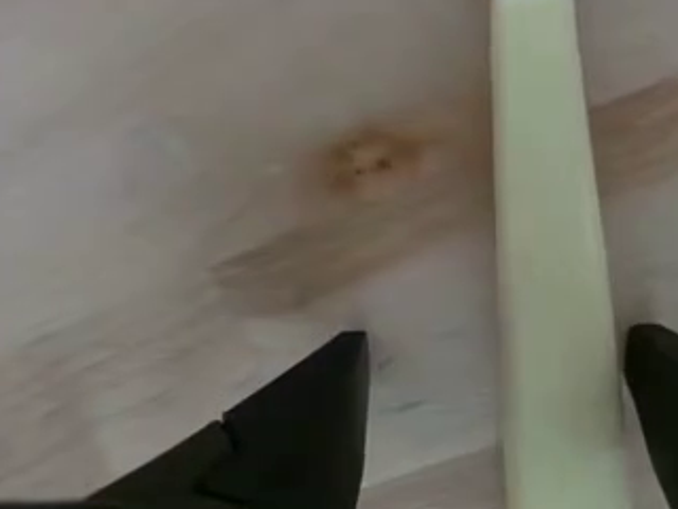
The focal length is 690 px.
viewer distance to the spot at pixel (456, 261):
9.7 cm
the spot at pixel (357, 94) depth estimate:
9.0 cm
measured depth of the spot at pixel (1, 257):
10.9 cm
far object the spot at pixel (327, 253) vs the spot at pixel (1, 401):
The spot at pixel (1, 401)
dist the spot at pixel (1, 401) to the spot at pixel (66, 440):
1.2 cm
